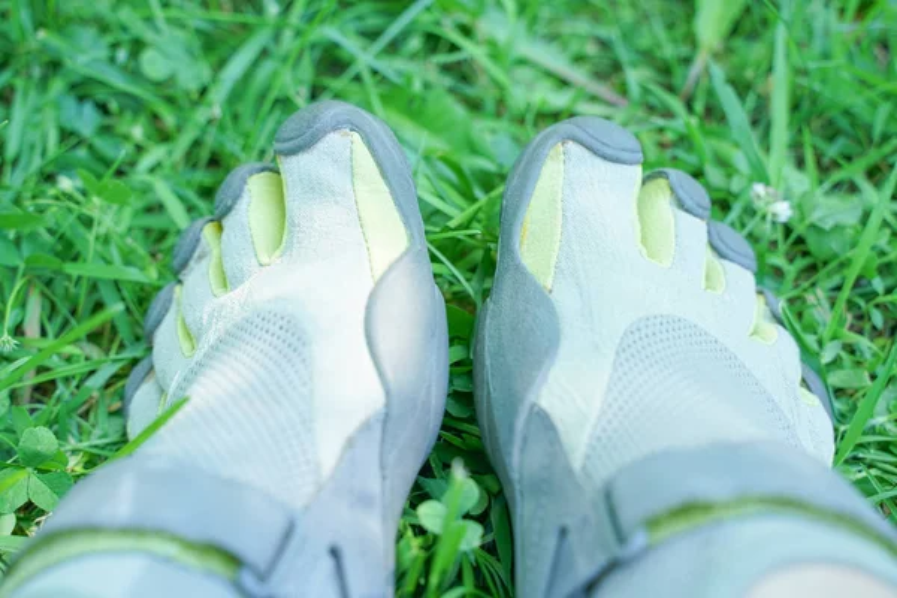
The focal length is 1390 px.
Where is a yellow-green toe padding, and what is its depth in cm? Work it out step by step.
Position in the image: (544, 220)
Edge pixels: (538, 281), (555, 145)
Size in pixels = √((555 - 538)² + (281 - 145)²) = 137 px
Physical size ≈ 4.0 cm
Depth = focal length × physical size / size in pixels = 1390 × 4.0 / 137 = 40.6 cm
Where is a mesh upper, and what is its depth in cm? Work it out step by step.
Position in the image: (677, 398)
Edge pixels: (601, 408), (796, 399)
Size in pixels = √((796 - 601)² + (408 - 399)²) = 195 px
Physical size ≈ 5.1 cm
Depth = focal length × physical size / size in pixels = 1390 × 5.1 / 195 = 36.4 cm
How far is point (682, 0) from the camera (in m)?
0.53
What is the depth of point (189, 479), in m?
0.34
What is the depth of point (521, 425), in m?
0.37
